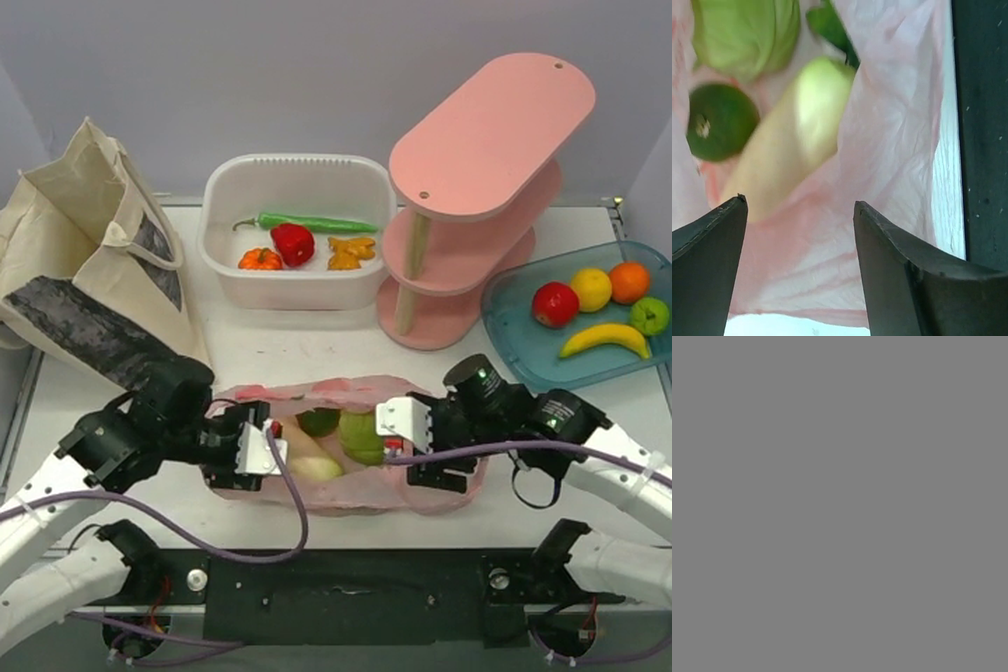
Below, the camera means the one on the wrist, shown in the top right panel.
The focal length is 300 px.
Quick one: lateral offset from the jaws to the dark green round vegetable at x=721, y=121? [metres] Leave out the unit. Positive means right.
-0.071
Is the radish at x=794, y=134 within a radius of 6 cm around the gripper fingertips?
Nope
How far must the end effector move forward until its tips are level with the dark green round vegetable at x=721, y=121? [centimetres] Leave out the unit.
11.7
